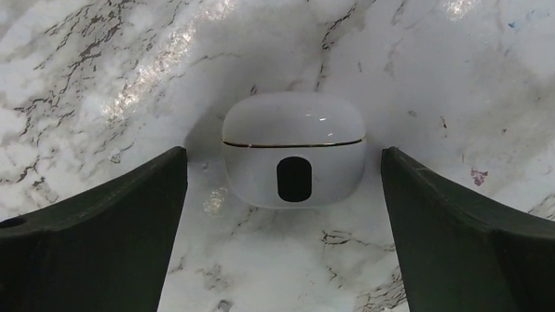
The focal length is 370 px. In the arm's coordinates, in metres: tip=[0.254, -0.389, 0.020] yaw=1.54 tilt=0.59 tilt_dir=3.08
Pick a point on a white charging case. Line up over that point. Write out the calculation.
White charging case: at (294, 145)
Where the gripper would land: (284, 154)
Offset right in the image ≈ 0.004 m
Offset up in the image ≈ 0.012 m
Image right, in the arm's axes = (cos(yaw), sin(yaw)) = (cos(1.54), sin(1.54)) = (0.031, 1.000)
Image up, in the arm's axes = (-sin(yaw), cos(yaw)) = (-1.000, 0.031)
Move = offset right × image right + offset up × image up = 0.004 × (0.031, 1.000) + 0.012 × (-1.000, 0.031) = (-0.012, 0.004) m
New position = tip + move = (0.254, -0.389) + (-0.012, 0.004) = (0.242, -0.385) m
Length of the move = √((-0.012)² + 0.004²) = 0.013 m
Lined up before moving (within 0.02 m)? 0.013 < 0.02, so yes
